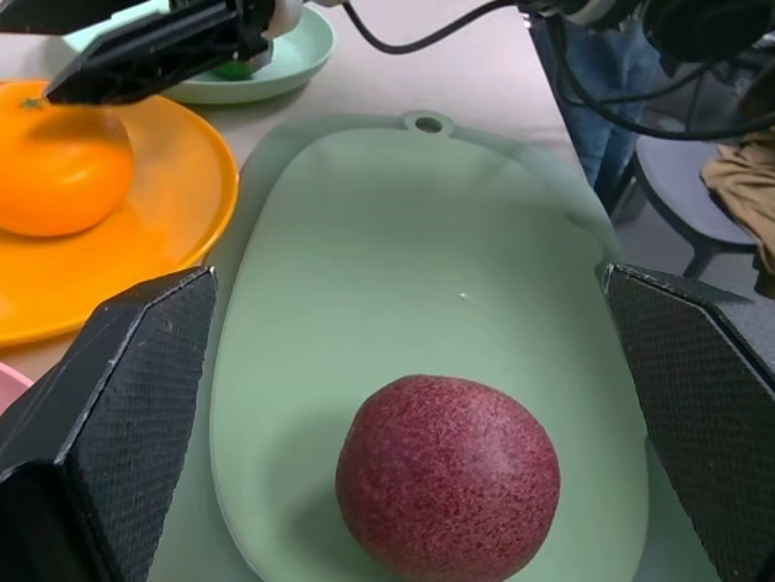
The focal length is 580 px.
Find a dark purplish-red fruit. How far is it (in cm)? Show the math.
Pixel: (450, 476)
Edge pixels: (336, 478), (559, 478)
Span in pixels = 559 − 336 = 223 px
True span ≈ 6.2 cm
Distance = focal length × true span / span in pixels = 580 × 6.2 / 223 = 16.1 cm
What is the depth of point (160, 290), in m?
0.08
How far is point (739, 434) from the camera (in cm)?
6.8
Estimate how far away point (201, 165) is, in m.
0.30
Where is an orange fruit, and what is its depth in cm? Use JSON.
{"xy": [42, 168], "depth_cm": 23.4}
